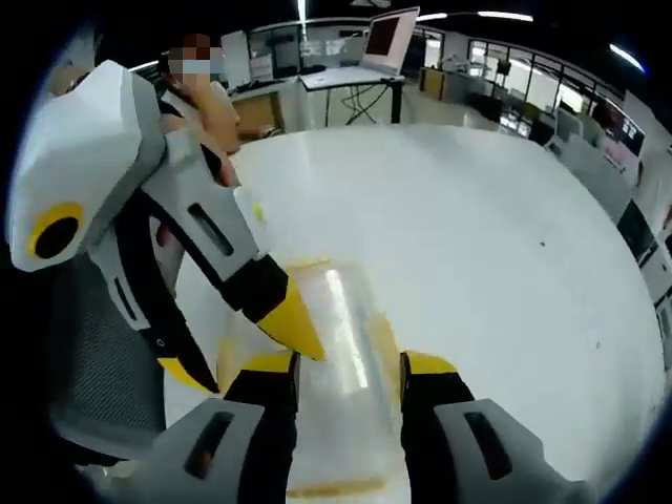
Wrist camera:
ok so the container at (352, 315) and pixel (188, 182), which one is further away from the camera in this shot the container at (352, 315)
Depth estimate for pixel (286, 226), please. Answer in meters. roughly 0.310 meters
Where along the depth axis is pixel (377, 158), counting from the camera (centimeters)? roughly 42.3 centimeters
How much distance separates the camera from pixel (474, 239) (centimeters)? roughly 28.1 centimeters
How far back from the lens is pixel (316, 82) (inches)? roughly 18.4 inches
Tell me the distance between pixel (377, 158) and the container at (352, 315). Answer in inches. roughly 13.2 inches
